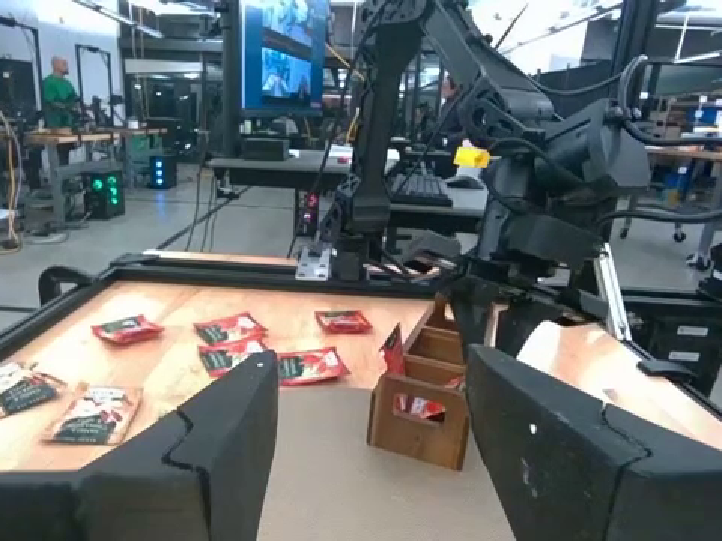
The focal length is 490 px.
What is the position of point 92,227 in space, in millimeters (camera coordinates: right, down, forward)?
(-2415, -386, 4189)

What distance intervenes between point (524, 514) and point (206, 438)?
5.4 cm

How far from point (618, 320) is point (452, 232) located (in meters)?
0.564

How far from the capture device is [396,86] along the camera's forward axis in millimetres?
651

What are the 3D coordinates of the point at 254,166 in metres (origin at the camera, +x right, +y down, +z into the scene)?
(-0.275, -0.269, 1.238)

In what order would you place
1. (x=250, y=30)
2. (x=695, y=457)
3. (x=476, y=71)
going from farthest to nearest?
(x=250, y=30)
(x=476, y=71)
(x=695, y=457)

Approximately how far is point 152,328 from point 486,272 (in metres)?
0.390

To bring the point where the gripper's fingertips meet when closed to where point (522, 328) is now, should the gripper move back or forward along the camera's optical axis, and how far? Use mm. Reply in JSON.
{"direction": "forward", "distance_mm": 323}

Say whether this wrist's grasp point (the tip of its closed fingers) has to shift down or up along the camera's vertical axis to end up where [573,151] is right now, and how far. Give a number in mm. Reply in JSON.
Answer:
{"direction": "up", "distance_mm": 114}

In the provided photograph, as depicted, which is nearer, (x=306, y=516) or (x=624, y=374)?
(x=306, y=516)

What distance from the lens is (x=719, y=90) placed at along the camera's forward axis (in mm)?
4382

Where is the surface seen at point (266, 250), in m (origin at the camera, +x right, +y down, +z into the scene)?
(-0.700, -0.150, 3.561)

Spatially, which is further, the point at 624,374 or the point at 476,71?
the point at 624,374

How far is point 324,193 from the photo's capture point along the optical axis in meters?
1.242

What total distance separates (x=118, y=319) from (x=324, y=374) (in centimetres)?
29.5

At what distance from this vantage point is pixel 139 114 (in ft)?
15.698

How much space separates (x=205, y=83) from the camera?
15.551 feet

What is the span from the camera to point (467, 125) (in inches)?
18.48

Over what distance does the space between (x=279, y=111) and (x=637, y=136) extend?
1.125 m

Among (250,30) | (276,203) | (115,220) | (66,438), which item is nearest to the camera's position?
(66,438)

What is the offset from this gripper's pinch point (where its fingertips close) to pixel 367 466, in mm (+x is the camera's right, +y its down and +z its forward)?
(3, 135, 274)

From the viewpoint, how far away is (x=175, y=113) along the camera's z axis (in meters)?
4.854

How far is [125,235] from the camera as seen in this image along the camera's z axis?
3974 millimetres

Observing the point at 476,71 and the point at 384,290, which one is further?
the point at 384,290

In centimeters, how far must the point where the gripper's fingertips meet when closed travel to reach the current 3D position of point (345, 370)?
40.7

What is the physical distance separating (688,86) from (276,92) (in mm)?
4549

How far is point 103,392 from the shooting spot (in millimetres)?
429
